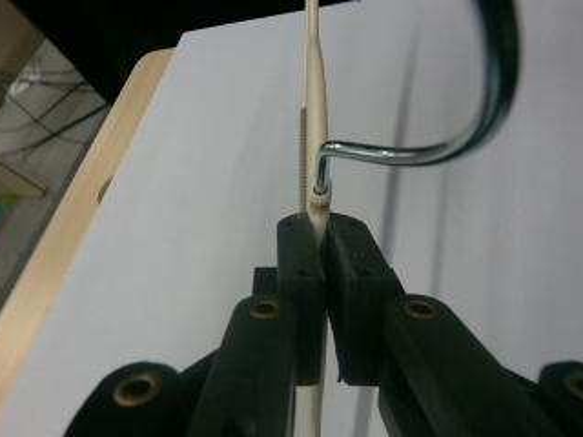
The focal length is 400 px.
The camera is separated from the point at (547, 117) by 30.5 cm.
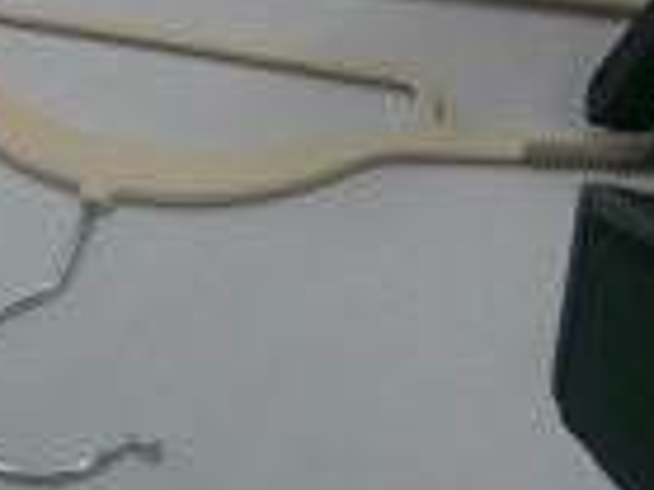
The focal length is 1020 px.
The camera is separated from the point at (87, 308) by 23.4 cm.
